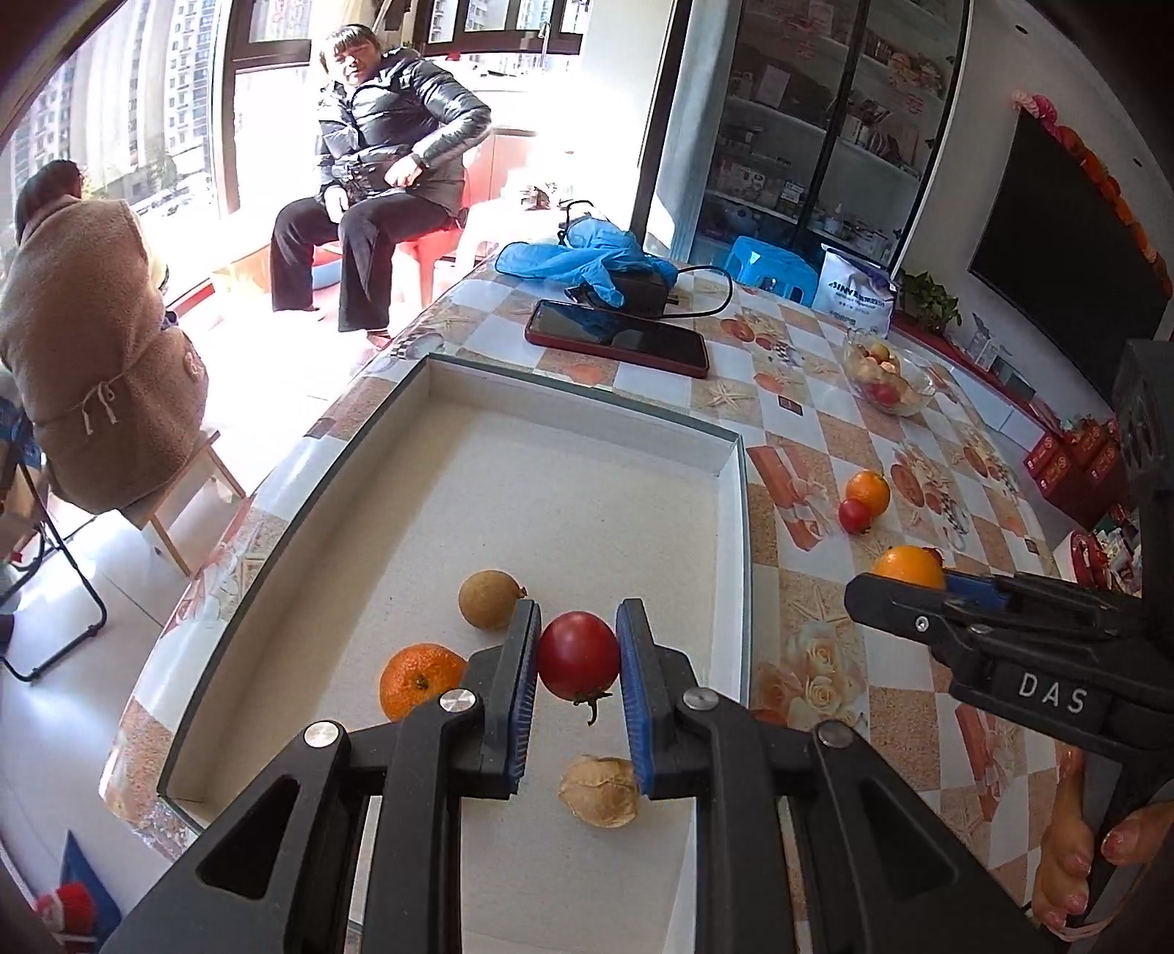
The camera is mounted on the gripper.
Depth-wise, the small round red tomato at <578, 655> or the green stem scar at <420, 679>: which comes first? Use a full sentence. Of the two, the small round red tomato at <578, 655> and the green stem scar at <420, 679>, the one nearest the camera is the small round red tomato.
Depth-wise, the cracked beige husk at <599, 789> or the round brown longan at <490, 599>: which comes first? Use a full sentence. Of the two, the cracked beige husk at <599, 789> and the round brown longan at <490, 599>, the one nearest the camera is the cracked beige husk.
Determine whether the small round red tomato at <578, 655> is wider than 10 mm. Yep
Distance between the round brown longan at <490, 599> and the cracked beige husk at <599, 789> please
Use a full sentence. From the round brown longan at <490, 599> to the cracked beige husk at <599, 789> it is 3 in.
